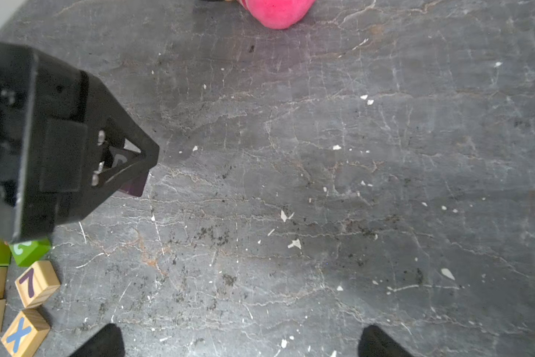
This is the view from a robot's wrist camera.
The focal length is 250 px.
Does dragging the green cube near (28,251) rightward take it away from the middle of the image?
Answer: no
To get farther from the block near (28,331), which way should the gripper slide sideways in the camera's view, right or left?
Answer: right
